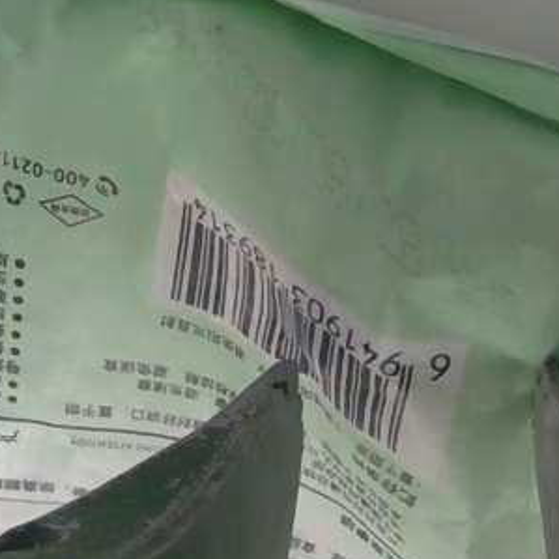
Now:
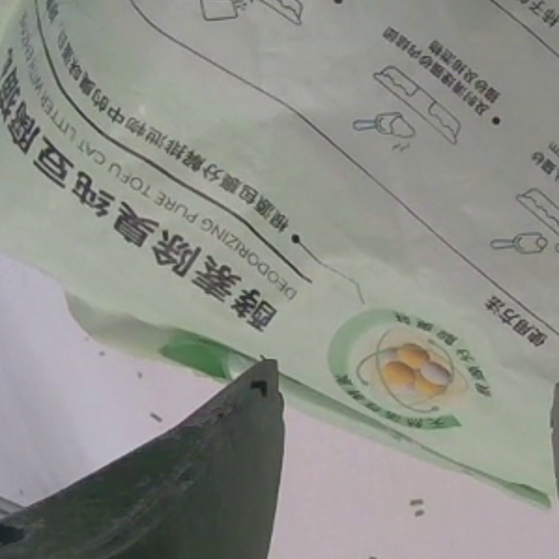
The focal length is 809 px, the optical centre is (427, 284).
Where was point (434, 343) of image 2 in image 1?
out of view
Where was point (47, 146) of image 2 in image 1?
out of view
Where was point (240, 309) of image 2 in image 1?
out of view
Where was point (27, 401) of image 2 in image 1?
out of view
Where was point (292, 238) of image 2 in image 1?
out of view
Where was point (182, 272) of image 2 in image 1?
out of view
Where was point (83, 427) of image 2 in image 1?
out of view
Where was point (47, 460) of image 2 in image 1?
out of view
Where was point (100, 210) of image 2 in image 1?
out of view
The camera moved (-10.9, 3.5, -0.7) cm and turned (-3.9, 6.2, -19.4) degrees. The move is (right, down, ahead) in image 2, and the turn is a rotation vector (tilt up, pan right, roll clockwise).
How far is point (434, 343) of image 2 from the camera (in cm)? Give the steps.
Match in image 1: out of view, so can't triangulate
Depth by eye ≈ 21.9 cm
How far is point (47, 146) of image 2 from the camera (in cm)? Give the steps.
Match in image 1: out of view, so can't triangulate
Depth by eye ≈ 21.3 cm
